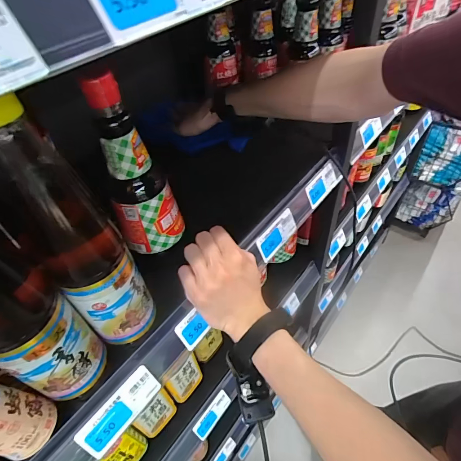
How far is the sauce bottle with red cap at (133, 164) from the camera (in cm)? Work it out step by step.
Edges: (94, 75), (162, 251)
Physical span ~ 19.2 cm
Span in the image = sqrt((162 - 94)**2 + (251 - 75)**2) = 189 px
Focal length ~ 320 px
Depth = focal length * physical span / span in the image = 320 * 19.2 / 189 = 32.5 cm
